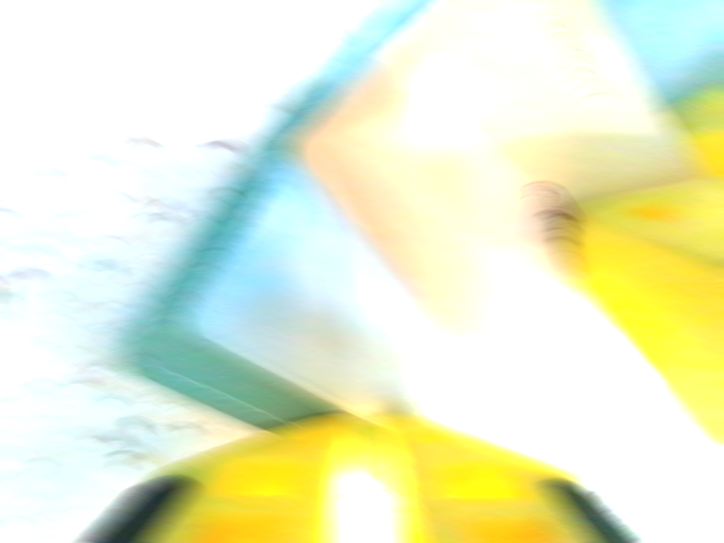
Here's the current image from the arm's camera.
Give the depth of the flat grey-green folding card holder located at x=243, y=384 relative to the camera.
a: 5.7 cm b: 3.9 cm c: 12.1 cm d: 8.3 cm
d
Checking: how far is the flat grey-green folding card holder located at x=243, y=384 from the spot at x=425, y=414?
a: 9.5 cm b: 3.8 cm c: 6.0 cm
b
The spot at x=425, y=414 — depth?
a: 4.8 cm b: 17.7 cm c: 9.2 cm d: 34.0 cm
c
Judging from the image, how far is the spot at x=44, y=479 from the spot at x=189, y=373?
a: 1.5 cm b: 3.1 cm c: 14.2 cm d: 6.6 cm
b
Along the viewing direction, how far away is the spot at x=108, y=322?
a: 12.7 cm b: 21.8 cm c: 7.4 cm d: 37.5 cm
c
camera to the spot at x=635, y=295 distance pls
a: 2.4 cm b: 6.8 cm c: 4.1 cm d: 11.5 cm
b
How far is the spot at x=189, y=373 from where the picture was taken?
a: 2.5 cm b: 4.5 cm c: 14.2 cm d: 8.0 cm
d
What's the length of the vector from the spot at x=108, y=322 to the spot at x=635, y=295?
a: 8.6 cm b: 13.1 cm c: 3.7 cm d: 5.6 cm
a
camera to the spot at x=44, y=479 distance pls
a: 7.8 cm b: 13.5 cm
a
